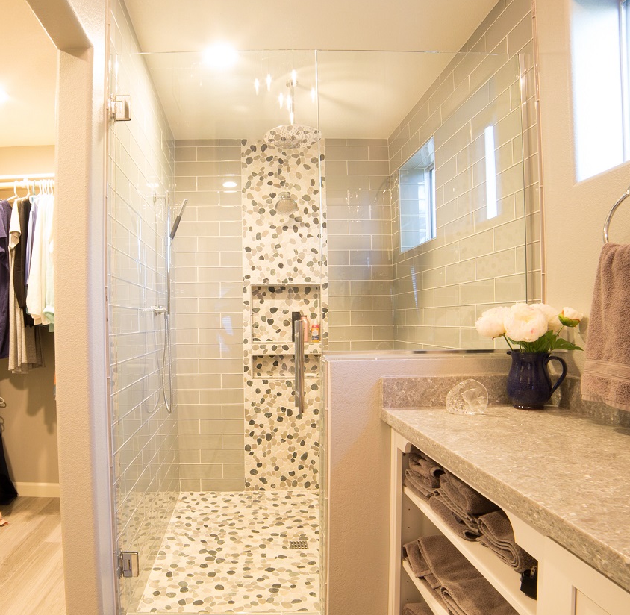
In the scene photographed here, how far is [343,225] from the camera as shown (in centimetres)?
180

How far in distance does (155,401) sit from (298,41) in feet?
5.85

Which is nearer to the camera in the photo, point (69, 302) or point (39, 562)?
point (69, 302)

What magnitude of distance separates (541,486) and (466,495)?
33 centimetres

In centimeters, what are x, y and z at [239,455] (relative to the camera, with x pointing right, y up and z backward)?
(-36, -71, -223)

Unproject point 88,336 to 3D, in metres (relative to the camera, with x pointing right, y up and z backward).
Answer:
(-0.72, -0.10, -1.52)

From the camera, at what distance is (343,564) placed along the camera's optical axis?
5.13ft

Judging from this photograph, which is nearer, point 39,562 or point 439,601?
point 439,601

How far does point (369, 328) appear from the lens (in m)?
1.72

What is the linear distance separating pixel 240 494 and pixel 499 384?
1.38m

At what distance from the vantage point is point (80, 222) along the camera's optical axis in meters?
1.53

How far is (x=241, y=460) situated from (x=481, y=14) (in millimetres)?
2291

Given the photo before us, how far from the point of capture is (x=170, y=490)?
85.4 inches

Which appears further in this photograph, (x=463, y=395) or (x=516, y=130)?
(x=516, y=130)

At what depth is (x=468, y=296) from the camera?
1.81 m

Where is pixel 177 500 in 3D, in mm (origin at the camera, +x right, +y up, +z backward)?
(-655, -923, -2219)

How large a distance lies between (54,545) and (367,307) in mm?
2231

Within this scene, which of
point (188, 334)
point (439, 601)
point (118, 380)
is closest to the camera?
point (439, 601)

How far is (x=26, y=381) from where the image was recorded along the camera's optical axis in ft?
11.1

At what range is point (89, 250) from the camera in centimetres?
154

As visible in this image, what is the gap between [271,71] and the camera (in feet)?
6.25

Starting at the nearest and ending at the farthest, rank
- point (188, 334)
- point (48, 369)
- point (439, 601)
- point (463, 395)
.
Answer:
point (439, 601)
point (463, 395)
point (188, 334)
point (48, 369)

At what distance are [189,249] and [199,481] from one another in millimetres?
1088
